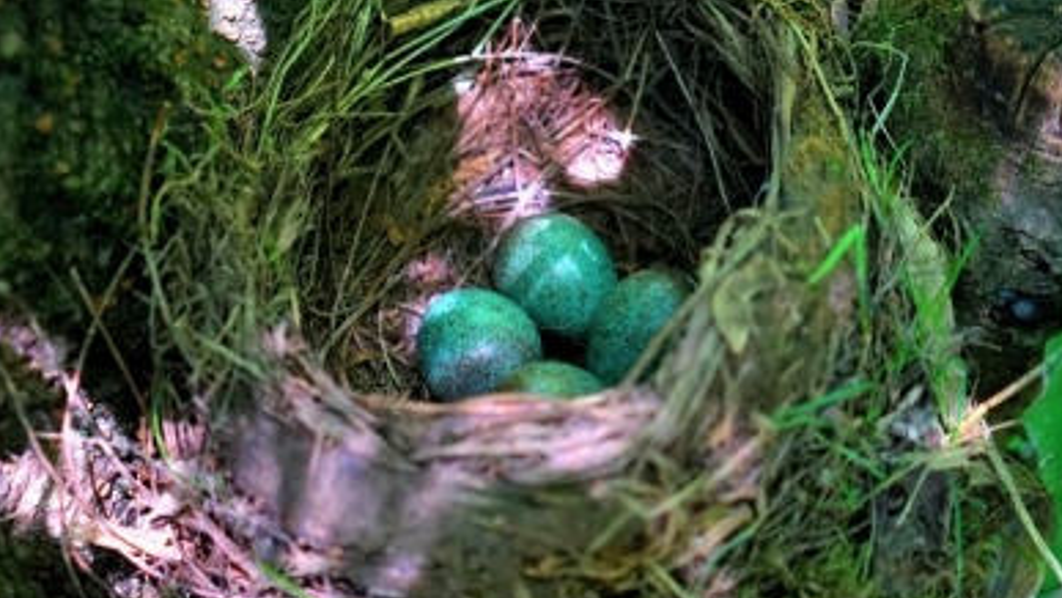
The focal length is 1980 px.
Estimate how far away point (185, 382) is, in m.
0.323
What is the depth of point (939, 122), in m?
0.345
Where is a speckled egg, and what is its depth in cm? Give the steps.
Location: (555, 272)
Opposite edges: (506, 229), (596, 311)
Size in pixels = √((596 - 506)² + (311 - 229)²) = 122 px
Real size ≈ 2.5 cm
Distance from the camera = focal length · real size / size in pixels = 1980 · 2.5 / 122 = 40.6 cm
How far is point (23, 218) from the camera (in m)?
0.305
